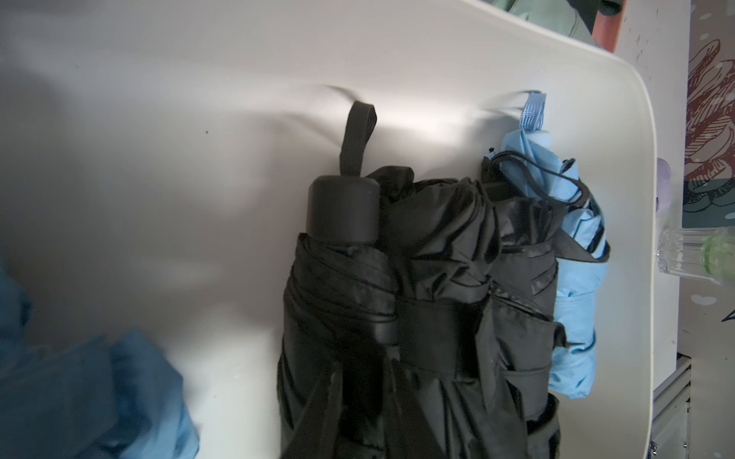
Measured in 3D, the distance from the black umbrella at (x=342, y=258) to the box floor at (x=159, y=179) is 0.081m.
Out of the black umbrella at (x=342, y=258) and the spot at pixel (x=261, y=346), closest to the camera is the black umbrella at (x=342, y=258).
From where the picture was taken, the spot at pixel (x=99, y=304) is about 0.099m away.
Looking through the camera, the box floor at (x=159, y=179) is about 0.103m away.
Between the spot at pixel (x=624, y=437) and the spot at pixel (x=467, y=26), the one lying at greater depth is the spot at pixel (x=624, y=437).
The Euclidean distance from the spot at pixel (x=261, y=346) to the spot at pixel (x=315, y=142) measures 0.099m.
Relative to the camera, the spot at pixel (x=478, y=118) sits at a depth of 0.175m.
